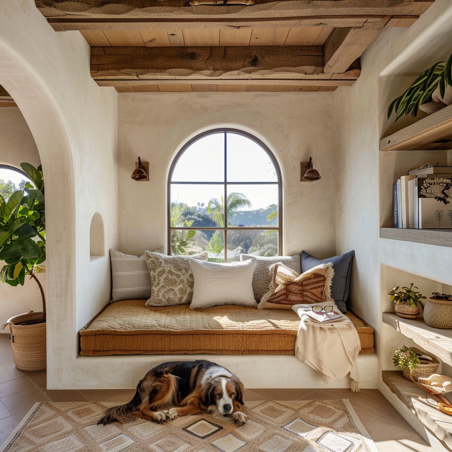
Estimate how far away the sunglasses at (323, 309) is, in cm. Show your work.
Endpoints: (311, 308), (333, 308)
True span ≈ 17.1 cm
Span in the image = 333 − 311 = 22 px
Focal length ≈ 350 px
Depth = focal length × true span ÷ span in the image = 350 × 17.1 ÷ 22 = 272.0 cm
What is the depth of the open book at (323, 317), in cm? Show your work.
Endpoints: (306, 314), (342, 315)
True span ≈ 27.3 cm
Span in the image = √((342 − 306)² + (315 − 314)²) = 36 px
Depth = focal length × true span ÷ span in the image = 350 × 27.3 ÷ 36 = 265.4 cm
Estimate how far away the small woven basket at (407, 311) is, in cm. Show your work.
Endpoints: (394, 306), (420, 313)
True span ≈ 18.0 cm
Span in the image = √((420 − 394)² + (313 − 306)²) = 27 px
Depth = focal length × true span ÷ span in the image = 350 × 18.0 ÷ 27 = 233.3 cm
